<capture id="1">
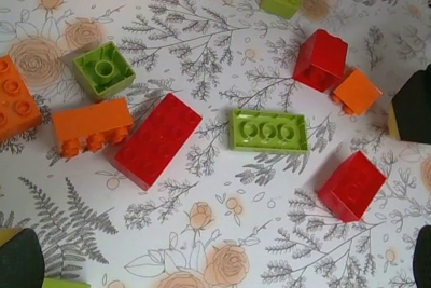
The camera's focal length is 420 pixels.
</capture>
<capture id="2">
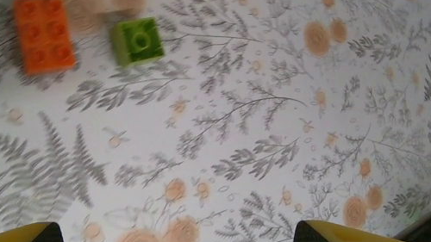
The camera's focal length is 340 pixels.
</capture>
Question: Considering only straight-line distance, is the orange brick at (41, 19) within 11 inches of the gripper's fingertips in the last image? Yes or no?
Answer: yes

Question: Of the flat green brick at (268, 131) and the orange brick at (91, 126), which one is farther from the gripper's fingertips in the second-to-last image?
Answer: the flat green brick

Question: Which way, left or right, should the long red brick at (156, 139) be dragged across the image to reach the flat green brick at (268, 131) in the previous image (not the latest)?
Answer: right

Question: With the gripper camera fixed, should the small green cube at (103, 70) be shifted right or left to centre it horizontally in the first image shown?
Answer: right

